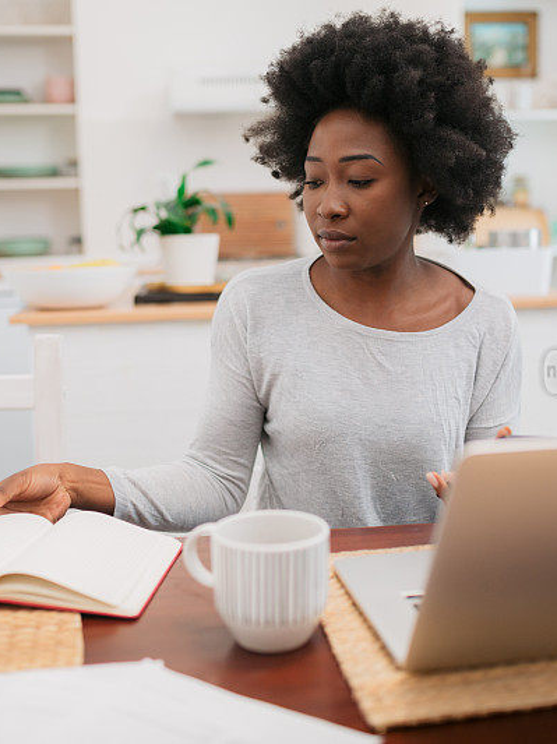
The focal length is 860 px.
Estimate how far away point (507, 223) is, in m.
4.05
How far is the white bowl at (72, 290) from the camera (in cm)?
224.0
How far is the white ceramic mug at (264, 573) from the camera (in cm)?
67.9
